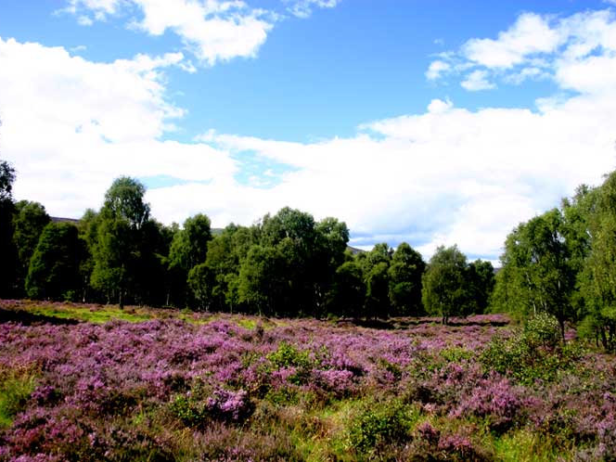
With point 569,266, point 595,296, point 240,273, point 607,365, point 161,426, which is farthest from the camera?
point 240,273

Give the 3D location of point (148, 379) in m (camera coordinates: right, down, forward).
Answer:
(-4.20, 3.94, 10.52)

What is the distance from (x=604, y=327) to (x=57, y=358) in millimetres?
39113

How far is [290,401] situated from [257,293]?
3995 cm

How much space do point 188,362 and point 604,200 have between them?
26078mm

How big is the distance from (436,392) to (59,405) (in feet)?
30.2

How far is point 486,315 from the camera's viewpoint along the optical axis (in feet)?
232

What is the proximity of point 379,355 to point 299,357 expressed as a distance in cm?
414

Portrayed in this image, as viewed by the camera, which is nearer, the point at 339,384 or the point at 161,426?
the point at 161,426

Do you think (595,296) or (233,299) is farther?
(233,299)

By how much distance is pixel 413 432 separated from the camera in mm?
7777

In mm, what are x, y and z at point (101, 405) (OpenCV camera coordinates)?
(-4486, 3808, 8679)

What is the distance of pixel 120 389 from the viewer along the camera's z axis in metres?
9.52

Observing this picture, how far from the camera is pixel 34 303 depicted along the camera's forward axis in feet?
118

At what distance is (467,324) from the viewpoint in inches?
2031

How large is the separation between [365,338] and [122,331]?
12533 millimetres

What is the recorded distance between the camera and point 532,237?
37819 mm

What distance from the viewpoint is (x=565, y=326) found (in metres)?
42.4

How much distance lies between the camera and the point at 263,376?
37.3 feet

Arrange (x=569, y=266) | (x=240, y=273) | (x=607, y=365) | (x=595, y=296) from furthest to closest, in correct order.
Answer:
1. (x=240, y=273)
2. (x=569, y=266)
3. (x=595, y=296)
4. (x=607, y=365)

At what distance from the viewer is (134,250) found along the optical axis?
153ft

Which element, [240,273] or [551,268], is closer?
[551,268]

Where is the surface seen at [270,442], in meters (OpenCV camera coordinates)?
(-0.66, 3.78, 7.01)
